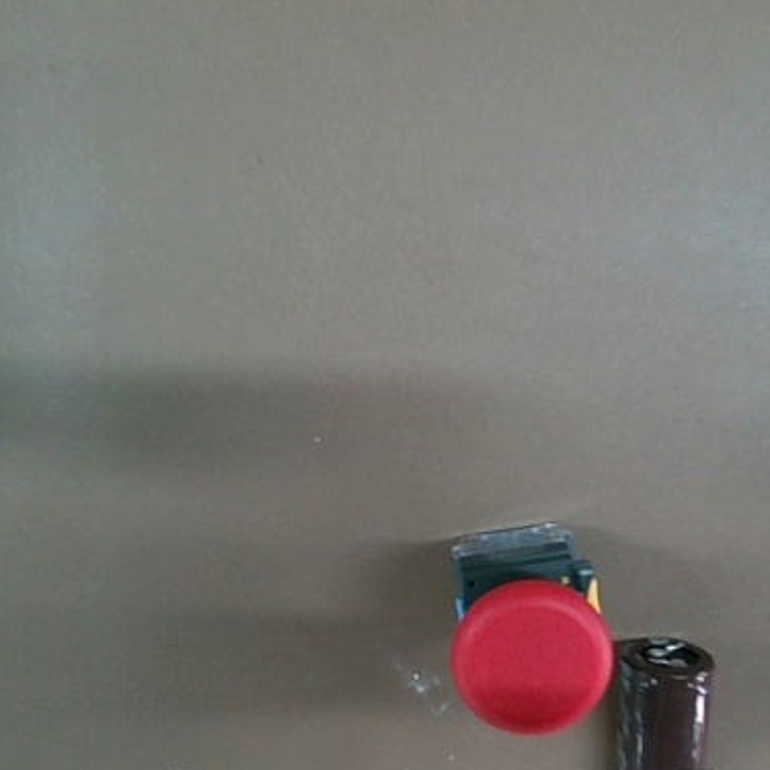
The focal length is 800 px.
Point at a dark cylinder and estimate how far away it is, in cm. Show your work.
Position in the image: (666, 676)
Endpoints: (618, 740), (706, 744)
Size in the image = sqrt((706 - 618)**2 + (744 - 740)**2) = 88 px
True size ~ 2.8 cm
Distance = focal length * true size / size in the image = 800 * 2.8 / 88 = 25.5 cm
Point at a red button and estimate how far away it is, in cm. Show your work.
Position in the image: (534, 647)
Endpoints: (452, 656), (612, 656)
Size in the image = 612 - 452 = 160 px
True size ~ 3.7 cm
Distance = focal length * true size / size in the image = 800 * 3.7 / 160 = 18.5 cm
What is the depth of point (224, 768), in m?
0.269
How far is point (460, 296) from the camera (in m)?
0.242
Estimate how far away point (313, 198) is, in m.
0.235
